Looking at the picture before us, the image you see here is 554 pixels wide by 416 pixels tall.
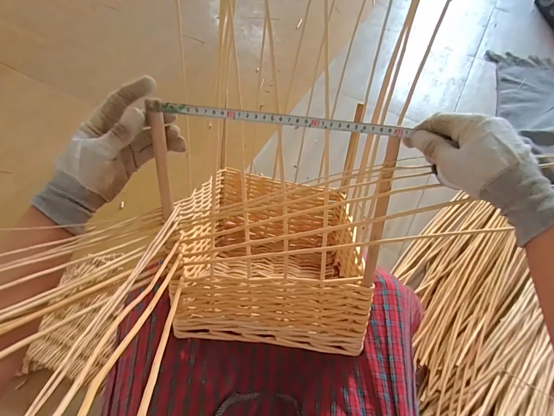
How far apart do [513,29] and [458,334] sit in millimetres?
1644

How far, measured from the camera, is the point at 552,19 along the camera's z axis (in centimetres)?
157.1

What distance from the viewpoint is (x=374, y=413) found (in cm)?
47.3

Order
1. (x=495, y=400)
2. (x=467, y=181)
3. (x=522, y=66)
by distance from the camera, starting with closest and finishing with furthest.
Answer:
(x=467, y=181)
(x=495, y=400)
(x=522, y=66)

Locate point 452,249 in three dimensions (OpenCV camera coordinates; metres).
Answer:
(0.533, 0.126, 0.975)

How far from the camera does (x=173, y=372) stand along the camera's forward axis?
20.07 inches

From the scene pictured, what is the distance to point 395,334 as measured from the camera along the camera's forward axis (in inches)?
20.55

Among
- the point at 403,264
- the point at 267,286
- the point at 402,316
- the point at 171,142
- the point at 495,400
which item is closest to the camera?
the point at 171,142

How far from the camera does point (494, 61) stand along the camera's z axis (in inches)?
57.91

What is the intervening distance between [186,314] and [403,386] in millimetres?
339

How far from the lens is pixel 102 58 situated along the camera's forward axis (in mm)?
1712

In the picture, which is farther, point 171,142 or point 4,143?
point 4,143

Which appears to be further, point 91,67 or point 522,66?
point 91,67

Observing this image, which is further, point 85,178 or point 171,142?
point 171,142

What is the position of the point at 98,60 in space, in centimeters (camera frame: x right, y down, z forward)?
(-92.1, -76.6, 170.9)

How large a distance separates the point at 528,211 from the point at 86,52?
200.5cm

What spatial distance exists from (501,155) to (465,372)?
71.2 cm

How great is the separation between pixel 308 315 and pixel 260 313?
0.075 meters

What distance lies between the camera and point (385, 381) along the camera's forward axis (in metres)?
0.489

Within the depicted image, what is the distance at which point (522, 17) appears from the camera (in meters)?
1.653

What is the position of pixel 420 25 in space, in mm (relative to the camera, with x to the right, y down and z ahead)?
(721, -914, 1570)

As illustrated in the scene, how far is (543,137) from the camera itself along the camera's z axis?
1141 millimetres

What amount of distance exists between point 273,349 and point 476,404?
0.513 meters
